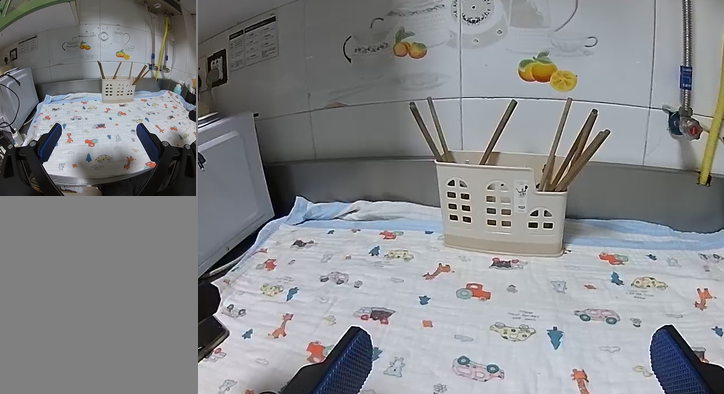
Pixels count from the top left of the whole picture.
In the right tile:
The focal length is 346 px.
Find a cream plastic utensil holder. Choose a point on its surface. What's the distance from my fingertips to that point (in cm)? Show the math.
Where the fingertips would meet: pixel (511, 328), depth ≈ 12.9 cm
Cream plastic utensil holder: pixel (502, 208), depth ≈ 50.2 cm
Ahead = object depth - fingertip depth = 50.2 - 12.9 = 37.3 cm
Right of the fingertips ≈ -1.1 cm
Down from the fingertips ≈ -7.2 cm
Straight-line distance = √(ahead² + right² + down²) = √(37.3² + (-1.1)² + (-7.2)²) = 38.0 cm
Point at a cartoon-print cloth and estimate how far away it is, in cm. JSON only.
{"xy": [510, 334], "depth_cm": 38.5}
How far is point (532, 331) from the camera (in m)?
0.388
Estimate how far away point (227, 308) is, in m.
0.381
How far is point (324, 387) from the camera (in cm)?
7.1
